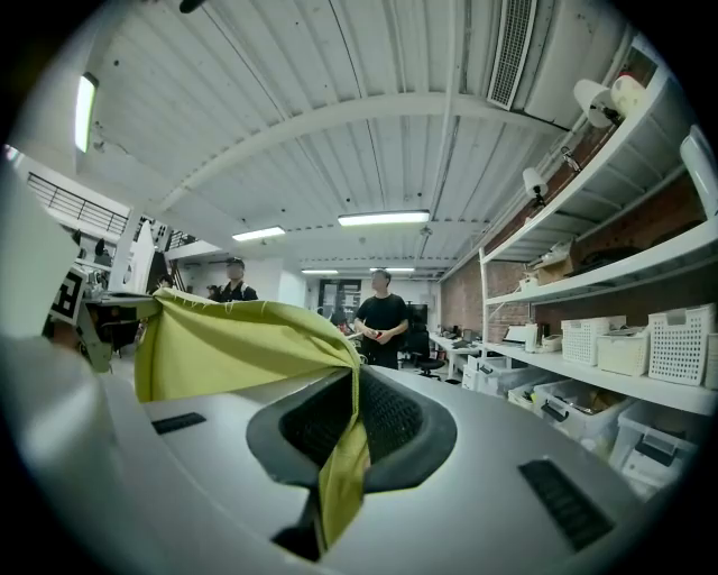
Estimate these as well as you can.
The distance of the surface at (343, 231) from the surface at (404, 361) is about eleven feet.
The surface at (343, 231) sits eleven feet from the camera.
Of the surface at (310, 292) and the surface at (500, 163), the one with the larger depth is the surface at (310, 292).
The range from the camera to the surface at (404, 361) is thirteen feet.
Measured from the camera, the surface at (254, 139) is four feet away.
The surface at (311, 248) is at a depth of fifteen feet.
